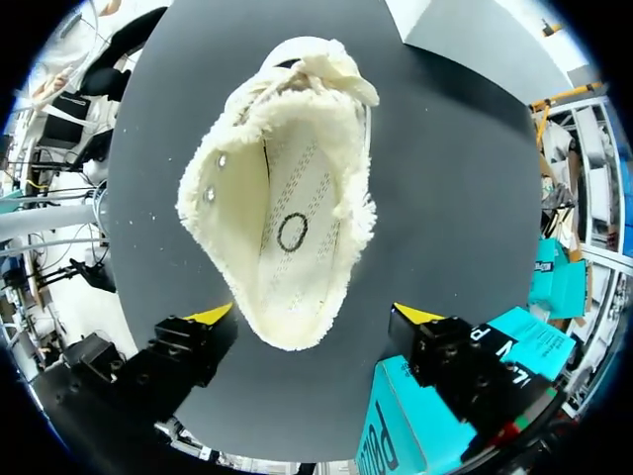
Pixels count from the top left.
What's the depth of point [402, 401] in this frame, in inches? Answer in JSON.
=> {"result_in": 5.5}
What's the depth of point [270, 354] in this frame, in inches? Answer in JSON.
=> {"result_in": 7.8}
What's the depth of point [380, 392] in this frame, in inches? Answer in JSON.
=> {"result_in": 7.3}
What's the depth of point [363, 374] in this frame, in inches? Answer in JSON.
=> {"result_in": 8.3}
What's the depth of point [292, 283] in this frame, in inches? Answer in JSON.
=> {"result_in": 6.8}
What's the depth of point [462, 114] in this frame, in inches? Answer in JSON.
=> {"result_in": 6.8}
